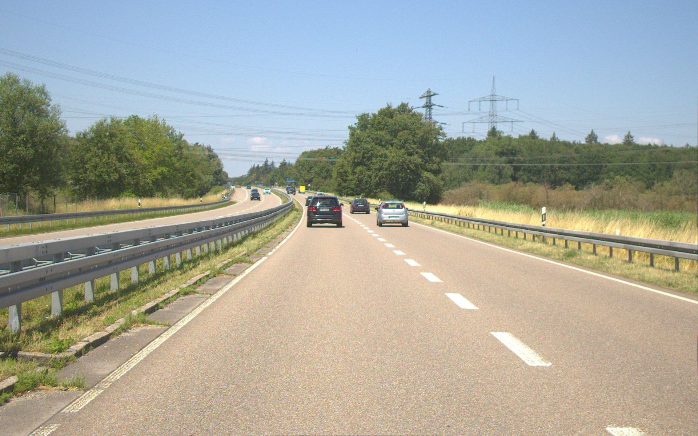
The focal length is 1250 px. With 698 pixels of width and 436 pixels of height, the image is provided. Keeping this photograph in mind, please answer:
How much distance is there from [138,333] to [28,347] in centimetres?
219

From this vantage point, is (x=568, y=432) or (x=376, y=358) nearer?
(x=568, y=432)

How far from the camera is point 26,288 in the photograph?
40.1ft

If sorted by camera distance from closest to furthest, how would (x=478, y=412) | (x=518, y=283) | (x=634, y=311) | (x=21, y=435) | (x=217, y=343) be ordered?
1. (x=21, y=435)
2. (x=478, y=412)
3. (x=217, y=343)
4. (x=634, y=311)
5. (x=518, y=283)

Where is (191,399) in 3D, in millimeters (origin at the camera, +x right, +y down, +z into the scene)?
(-1158, 1372, 9259)

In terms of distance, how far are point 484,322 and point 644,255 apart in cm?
1649

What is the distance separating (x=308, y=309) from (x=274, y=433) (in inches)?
349

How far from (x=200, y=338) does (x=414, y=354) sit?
249 cm

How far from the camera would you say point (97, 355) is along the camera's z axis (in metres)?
11.8

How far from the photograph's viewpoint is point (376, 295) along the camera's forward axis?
19.1m

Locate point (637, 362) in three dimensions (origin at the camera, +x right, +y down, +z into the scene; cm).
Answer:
(272, 139, 1166)

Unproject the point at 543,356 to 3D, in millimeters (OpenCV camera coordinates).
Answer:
(1895, 1368, 11980)

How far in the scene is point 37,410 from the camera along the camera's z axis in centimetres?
882

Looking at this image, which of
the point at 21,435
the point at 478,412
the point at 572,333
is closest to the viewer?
the point at 21,435

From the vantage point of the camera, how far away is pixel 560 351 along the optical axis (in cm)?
1242

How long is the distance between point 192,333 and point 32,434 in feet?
19.0

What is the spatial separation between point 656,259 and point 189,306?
14622 mm

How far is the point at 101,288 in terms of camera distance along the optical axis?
17331 millimetres

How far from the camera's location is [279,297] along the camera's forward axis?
18.7 m

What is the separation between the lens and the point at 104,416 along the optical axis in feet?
28.5

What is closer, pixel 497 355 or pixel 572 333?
pixel 497 355

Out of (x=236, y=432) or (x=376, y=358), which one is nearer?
(x=236, y=432)

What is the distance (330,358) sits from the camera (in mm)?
11764
